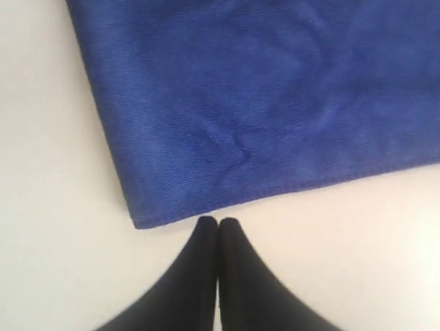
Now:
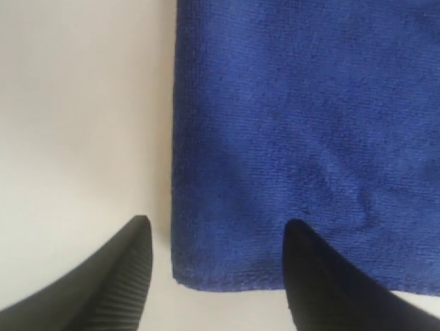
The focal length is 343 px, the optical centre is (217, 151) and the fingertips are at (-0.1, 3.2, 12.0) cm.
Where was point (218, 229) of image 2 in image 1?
[151, 186]
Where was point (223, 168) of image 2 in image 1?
[143, 148]
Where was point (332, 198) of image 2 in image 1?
[218, 147]
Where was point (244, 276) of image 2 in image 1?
[177, 211]
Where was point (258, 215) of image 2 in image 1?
[177, 172]
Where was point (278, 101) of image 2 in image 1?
[164, 97]
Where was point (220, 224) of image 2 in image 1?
[151, 182]
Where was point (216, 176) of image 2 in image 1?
[140, 154]
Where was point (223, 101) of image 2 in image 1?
[128, 107]
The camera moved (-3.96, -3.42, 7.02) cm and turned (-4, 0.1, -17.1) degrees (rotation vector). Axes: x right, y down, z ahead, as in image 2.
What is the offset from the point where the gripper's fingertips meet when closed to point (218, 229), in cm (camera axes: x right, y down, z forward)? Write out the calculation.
Same point in image 1: (151, 186)
Lens distortion: small
With the camera's turn undone = (151, 186) rotated by (4, -0.1, 17.1) degrees = (147, 141)
Shift in y = 141 − 229 = -88 px
Pixels from centre = 141 − 151 = -10 px
Depth = (focal length × move down − pixels from centre × move ahead) / shift = (343 × (-3.42) − (-10) × 7.02) / (-88) = (-1173.06 − (-70.2)) / (-88) = -1102.86 / (-88) = 12.5 cm
Right of the camera = (x − centre x) × depth / focal length = (218 − 217) × 12.5 / 343 = 0.0 cm
Down from the camera = (y − centre y) × depth / focal length = (229 − 151) × 12.5 / 343 = 2.8 cm
Offset = (right, down, depth) − fingertips = (0.0, 2.8, 12.5) − (-0.1, 3.2, 12.0) = (0.1, -0.4, 0.5) cm
Between the fingers? maybe
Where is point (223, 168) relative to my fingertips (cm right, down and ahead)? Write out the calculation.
Same point in image 1: (143, 148)
Lens distortion: small
With the camera's turn undone = (143, 148) rotated by (4, -0.1, 17.1) degrees = (150, 102)
Shift in x = 150 − 223 = -73 px
Pixels from centre = 150 − 217 = -67 px
Depth = (focal length × move right − pixels from centre × move ahead) / shift = (343 × (-3.96) − (-67) × 7.02) / (-73) = (-1358.28 − (-470.34)) / (-73) = -887.94 / (-73) = 12.2 cm
Right of the camera = (x − centre x) × depth / focal length = (223 − 217) × 12.2 / 343 = 0.2 cm
Down from the camera = (y − centre y) × depth / focal length = (168 − 151) × 12.2 / 343 = 0.6 cm
Offset = (right, down, depth) − fingertips = (0.2, 0.6, 12.2) − (-0.1, 3.2, 12.0) = (0.3, -2.6, 0.2) cm
Between the fingers? no
